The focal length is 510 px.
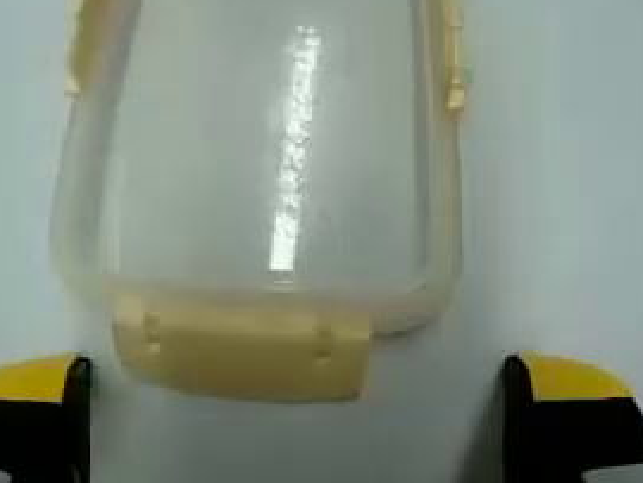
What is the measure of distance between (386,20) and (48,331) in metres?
0.14

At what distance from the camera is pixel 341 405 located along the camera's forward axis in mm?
132

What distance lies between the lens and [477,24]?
0.484 feet

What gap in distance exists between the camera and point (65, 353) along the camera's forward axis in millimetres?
133

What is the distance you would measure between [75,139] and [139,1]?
0.05m

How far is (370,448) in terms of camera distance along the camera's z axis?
0.13 metres

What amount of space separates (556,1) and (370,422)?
15.0 centimetres

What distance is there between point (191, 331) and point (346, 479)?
0.06 m

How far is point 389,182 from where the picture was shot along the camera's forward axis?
0.459ft

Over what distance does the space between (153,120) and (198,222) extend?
35 millimetres

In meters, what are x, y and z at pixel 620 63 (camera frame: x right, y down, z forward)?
(0.106, -0.057, 0.146)

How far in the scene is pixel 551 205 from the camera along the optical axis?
0.457ft

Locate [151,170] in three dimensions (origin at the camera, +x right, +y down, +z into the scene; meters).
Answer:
(-0.049, -0.019, 0.140)

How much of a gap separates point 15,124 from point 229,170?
0.08m

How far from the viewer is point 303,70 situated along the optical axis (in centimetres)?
14.4

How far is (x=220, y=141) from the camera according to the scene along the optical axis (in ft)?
0.46

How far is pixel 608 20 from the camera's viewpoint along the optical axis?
148 millimetres

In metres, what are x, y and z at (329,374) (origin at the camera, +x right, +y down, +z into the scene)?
(0.002, 0.034, 0.127)
